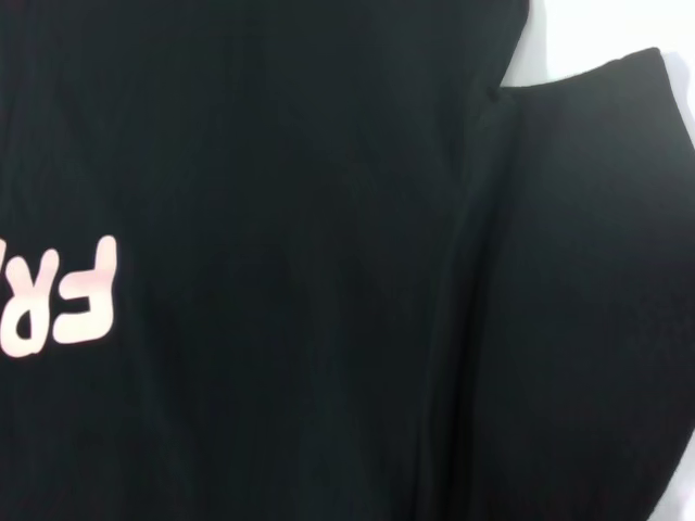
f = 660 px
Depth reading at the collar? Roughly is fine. This photo doesn't show any collar.
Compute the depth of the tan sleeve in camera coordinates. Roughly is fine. This image doesn't seem to have a tan sleeve in it.
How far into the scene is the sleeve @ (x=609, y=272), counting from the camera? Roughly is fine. approximately 207 millimetres
